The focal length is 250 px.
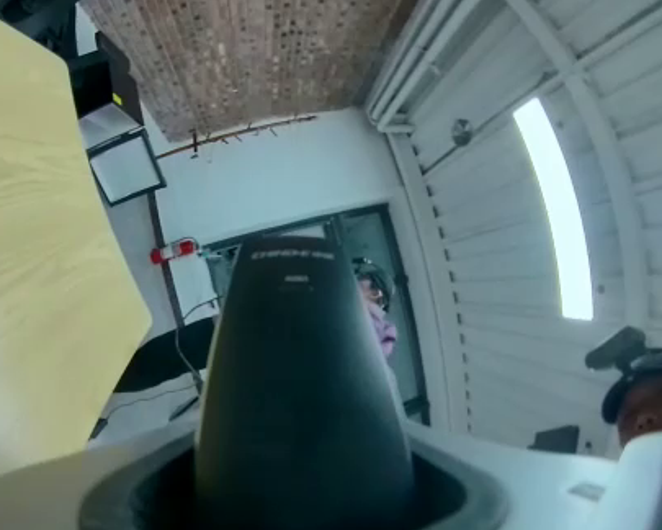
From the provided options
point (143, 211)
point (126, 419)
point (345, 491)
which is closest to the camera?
point (345, 491)

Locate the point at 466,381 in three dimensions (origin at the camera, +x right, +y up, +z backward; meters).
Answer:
(1.566, -1.253, -2.453)

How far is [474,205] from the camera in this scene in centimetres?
204.8

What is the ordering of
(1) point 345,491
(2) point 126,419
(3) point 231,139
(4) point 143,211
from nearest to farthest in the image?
1. (1) point 345,491
2. (2) point 126,419
3. (4) point 143,211
4. (3) point 231,139

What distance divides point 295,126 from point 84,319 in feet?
8.959

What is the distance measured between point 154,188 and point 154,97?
888 mm

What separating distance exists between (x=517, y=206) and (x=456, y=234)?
0.719m

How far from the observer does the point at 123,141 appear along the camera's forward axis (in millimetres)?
1147

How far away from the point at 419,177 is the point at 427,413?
2856 mm

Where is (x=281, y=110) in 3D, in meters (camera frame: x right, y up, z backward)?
(-0.453, 1.592, -2.341)

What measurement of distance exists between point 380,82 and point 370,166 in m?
0.850

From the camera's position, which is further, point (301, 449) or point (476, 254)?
point (476, 254)

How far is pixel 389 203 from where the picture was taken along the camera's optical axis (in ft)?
9.526

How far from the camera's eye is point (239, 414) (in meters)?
0.075

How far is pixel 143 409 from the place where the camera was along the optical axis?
108.5cm

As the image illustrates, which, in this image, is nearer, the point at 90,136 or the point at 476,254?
the point at 90,136

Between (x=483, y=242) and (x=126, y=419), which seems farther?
(x=483, y=242)

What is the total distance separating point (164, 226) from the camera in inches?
82.61

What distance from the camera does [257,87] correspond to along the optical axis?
6.302 feet

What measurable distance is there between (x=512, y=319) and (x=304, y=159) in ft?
7.893

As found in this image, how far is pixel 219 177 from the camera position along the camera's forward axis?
2269 millimetres

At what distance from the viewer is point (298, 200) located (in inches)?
95.75

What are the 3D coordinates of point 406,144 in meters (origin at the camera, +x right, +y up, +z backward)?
(0.838, 1.328, -2.647)
